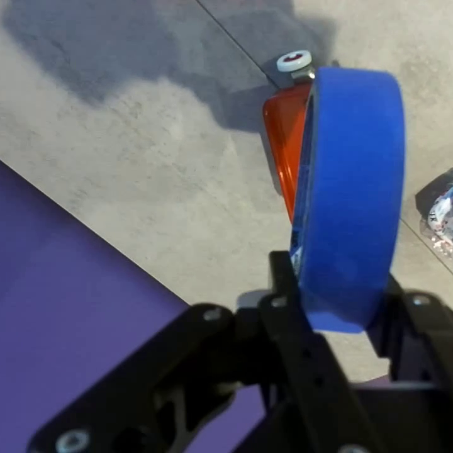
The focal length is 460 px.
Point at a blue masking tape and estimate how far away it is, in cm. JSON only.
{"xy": [347, 205], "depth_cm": 12.8}
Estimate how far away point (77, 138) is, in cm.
36.0
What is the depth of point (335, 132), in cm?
12.9
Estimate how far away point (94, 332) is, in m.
0.426
